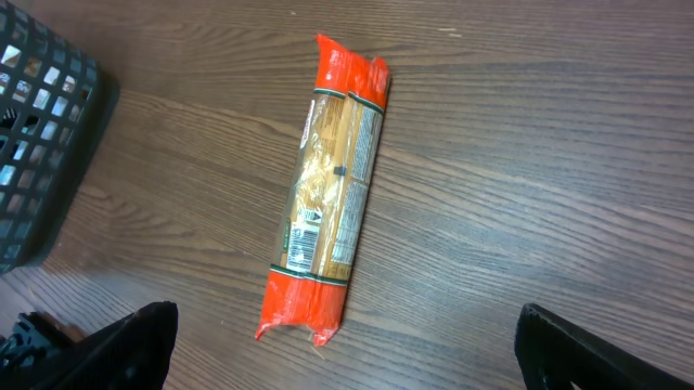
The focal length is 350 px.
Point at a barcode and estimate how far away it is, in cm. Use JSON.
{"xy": [305, 233], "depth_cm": 32.9}
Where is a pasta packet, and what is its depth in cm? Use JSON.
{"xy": [329, 191], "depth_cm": 33.9}
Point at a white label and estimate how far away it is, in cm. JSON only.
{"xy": [358, 190], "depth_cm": 35.6}
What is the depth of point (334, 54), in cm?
35.3
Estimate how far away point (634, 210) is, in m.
0.286
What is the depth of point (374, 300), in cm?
34.8
